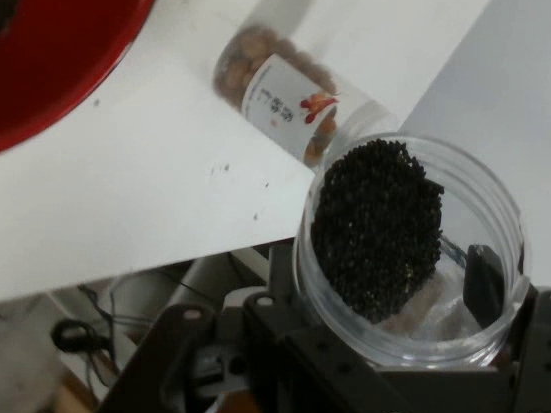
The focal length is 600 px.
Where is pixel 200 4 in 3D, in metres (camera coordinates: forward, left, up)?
(0.363, 0.045, 0.121)

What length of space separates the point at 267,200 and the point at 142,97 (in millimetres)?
275

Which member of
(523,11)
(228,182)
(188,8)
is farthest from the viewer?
(523,11)

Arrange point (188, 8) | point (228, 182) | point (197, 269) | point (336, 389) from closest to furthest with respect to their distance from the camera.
point (336, 389), point (188, 8), point (228, 182), point (197, 269)

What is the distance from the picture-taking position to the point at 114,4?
0.24m

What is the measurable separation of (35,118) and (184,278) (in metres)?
1.21

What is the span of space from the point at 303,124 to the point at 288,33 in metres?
0.11

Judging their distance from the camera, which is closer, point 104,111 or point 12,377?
point 104,111

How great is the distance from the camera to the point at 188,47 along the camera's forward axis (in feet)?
1.25

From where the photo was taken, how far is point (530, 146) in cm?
105.3

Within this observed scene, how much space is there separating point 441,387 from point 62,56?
0.661 feet

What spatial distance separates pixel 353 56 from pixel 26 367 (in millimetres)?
1328

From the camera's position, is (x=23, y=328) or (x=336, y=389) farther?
(x=23, y=328)

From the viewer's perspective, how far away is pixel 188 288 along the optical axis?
4.636ft

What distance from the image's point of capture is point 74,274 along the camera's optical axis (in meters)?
0.44

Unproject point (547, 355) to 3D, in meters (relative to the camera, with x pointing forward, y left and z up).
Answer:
(0.114, -0.051, -0.028)

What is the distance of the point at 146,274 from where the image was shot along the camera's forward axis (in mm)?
1605

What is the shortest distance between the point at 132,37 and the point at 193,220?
0.29 meters

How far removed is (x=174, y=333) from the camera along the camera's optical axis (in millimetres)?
131

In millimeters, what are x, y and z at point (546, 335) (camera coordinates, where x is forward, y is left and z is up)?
(123, -55, -26)

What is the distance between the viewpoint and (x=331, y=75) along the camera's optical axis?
0.40 meters

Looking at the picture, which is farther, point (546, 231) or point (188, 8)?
point (546, 231)

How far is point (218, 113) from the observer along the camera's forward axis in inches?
17.90
